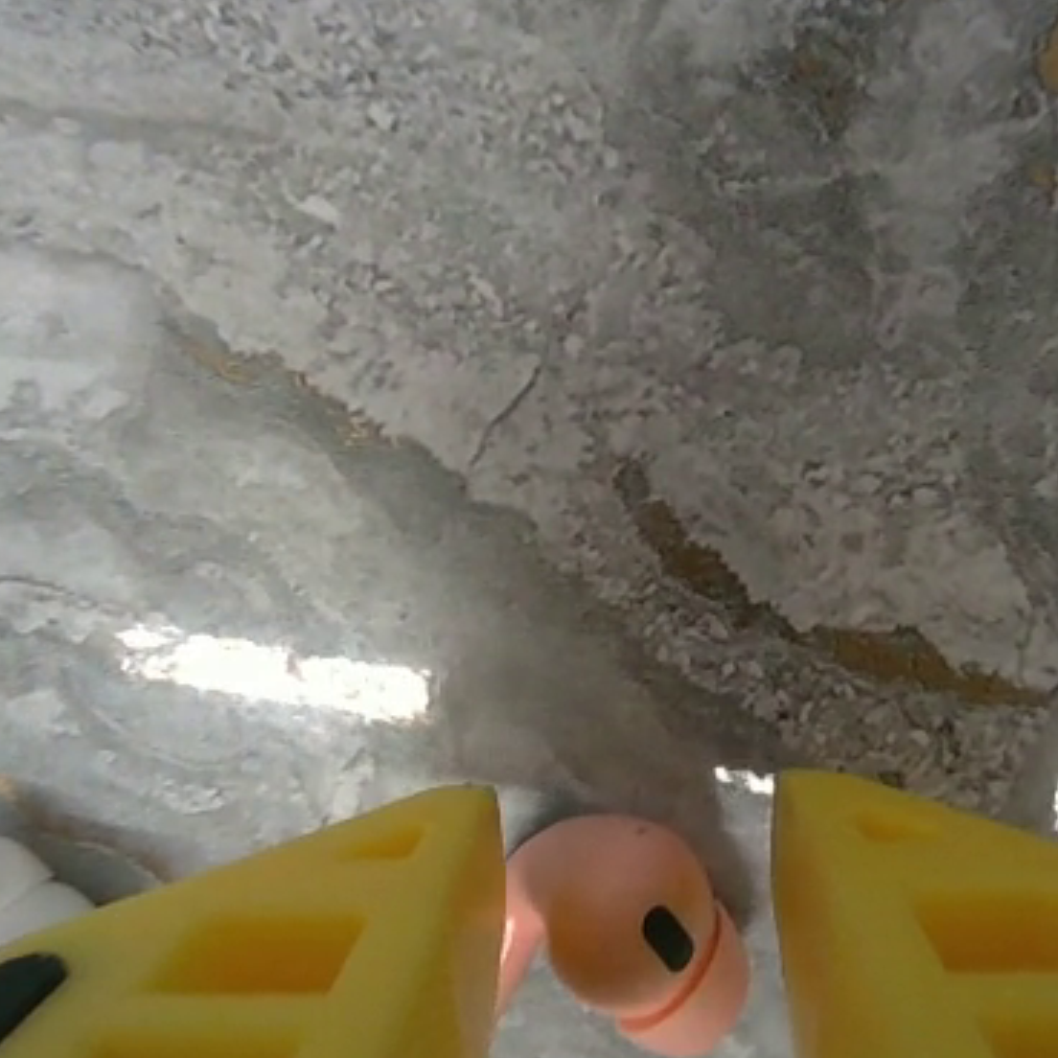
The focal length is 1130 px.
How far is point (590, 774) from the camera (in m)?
0.10
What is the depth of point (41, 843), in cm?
11.3
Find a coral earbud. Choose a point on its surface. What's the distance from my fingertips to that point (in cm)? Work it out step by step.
Where the fingertips would meet: pixel (638, 830), depth ≈ 9.4 cm
Coral earbud: pixel (605, 892), depth ≈ 9.5 cm
Ahead = object depth − fingertip depth = 9.5 − 9.4 = 0.1 cm
Right of the fingertips ≈ -0.3 cm
Down from the fingertips ≈ 0.6 cm
Distance = √(ahead² + right² + down²) = √(0.1² + (-0.3)² + 0.6²) = 0.7 cm
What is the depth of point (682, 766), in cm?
9.9
